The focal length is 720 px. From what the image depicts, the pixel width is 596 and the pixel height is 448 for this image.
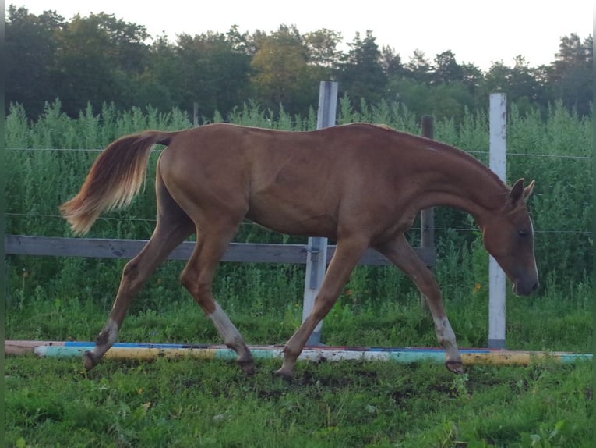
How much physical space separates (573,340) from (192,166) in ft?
14.2

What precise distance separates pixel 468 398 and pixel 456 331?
97.7 inches

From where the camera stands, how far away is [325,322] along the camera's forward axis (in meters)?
7.58

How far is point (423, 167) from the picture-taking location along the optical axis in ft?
19.2

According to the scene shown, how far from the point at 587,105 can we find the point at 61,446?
32.0m

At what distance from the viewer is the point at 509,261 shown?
233 inches

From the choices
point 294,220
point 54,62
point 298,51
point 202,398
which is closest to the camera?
point 202,398

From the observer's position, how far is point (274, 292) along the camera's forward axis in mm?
8844

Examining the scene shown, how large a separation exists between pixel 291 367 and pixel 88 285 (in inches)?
164

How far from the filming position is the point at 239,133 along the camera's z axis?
5910 millimetres

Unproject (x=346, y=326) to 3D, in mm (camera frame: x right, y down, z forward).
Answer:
(504, 1069, 7551)

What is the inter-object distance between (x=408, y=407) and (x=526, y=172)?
6029 mm

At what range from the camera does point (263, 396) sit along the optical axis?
5098mm

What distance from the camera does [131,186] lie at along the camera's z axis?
19.5 feet

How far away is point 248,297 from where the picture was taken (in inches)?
344

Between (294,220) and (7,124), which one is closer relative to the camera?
(294,220)

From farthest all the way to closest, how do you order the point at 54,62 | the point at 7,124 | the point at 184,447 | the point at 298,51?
the point at 298,51, the point at 54,62, the point at 7,124, the point at 184,447

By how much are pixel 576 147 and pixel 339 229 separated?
668cm

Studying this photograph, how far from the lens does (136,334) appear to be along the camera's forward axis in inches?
286

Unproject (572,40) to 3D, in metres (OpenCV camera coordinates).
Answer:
(14.38, -9.62, 37.93)

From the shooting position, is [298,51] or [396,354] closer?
[396,354]

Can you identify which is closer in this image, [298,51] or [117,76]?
[117,76]

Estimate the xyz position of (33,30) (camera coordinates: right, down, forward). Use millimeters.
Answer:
(-12933, -9481, 35444)
